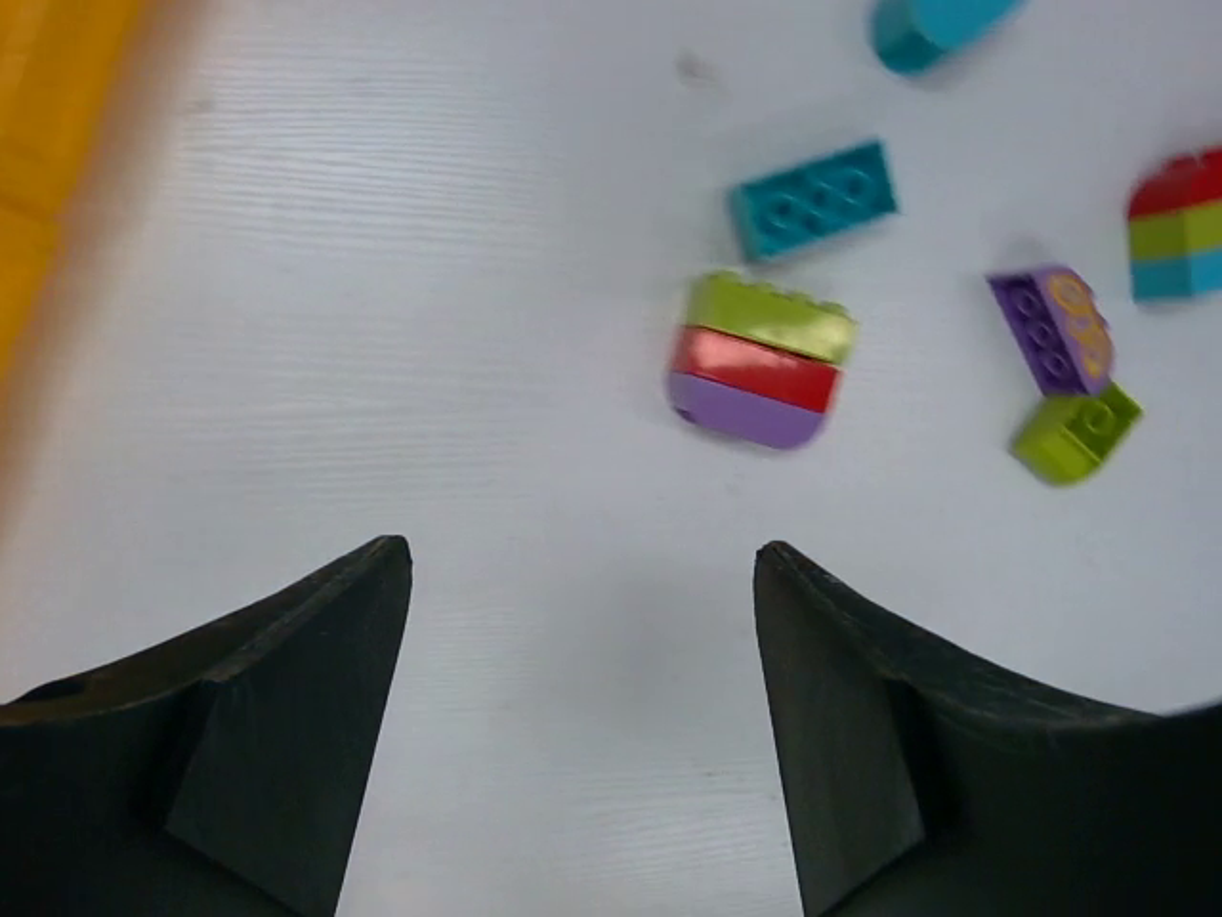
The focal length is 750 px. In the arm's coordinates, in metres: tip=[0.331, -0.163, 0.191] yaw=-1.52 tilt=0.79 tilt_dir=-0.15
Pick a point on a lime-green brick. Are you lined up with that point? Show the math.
Lime-green brick: at (1072, 434)
Where the gripper would land if lowered vertically: (511, 462)
Gap right in the image: about 0.249 m
Gap up in the image: about 0.011 m
Image right, in the arm's axes = (cos(yaw), sin(yaw)) = (cos(-1.52), sin(-1.52)) = (0.051, -0.999)
Image up, in the arm's axes = (-sin(yaw), cos(yaw)) = (0.999, 0.051)
Move = gap right * image right + gap up * image up = 0.249 * (0.051, -0.999) + 0.011 * (0.999, 0.051) = (0.024, -0.248) m
Target = tip + move = (0.331, -0.163) + (0.024, -0.248) = (0.355, -0.411) m
Distance to move = sqrt(0.024^2 + (-0.248)^2) = 0.249 m
Lined up (within 0.02 m)? 0.249 >= 0.02, so no
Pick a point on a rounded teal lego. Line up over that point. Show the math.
Rounded teal lego: at (913, 33)
Where the gripper would land if lowered vertically: (511, 462)
Gap right in the image: about 0.157 m
Gap up in the image: about 0.171 m
Image right, in the arm's axes = (cos(yaw), sin(yaw)) = (cos(-1.52), sin(-1.52)) = (0.051, -0.999)
Image up, in the arm's axes = (-sin(yaw), cos(yaw)) = (0.999, 0.051)
Move = gap right * image right + gap up * image up = 0.157 * (0.051, -0.999) + 0.171 * (0.999, 0.051) = (0.179, -0.148) m
Target = tip + move = (0.331, -0.163) + (0.179, -0.148) = (0.510, -0.311) m
Distance to move = sqrt(0.179^2 + (-0.148)^2) = 0.232 m
Lined up to begin with (within 0.02 m)? 0.232 >= 0.02, so no
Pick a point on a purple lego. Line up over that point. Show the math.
Purple lego: at (1058, 325)
Where the gripper would land if lowered vertically: (511, 462)
Gap right in the image: about 0.230 m
Gap up in the image: about 0.059 m
Image right, in the arm's axes = (cos(yaw), sin(yaw)) = (cos(-1.52), sin(-1.52)) = (0.051, -0.999)
Image up, in the arm's axes = (-sin(yaw), cos(yaw)) = (0.999, 0.051)
Move = gap right * image right + gap up * image up = 0.230 * (0.051, -0.999) + 0.059 * (0.999, 0.051) = (0.071, -0.227) m
Target = tip + move = (0.331, -0.163) + (0.071, -0.227) = (0.402, -0.390) m
Distance to move = sqrt(0.071^2 + (-0.227)^2) = 0.238 m
Lined up to begin with (within 0.02 m)? 0.238 >= 0.02, so no
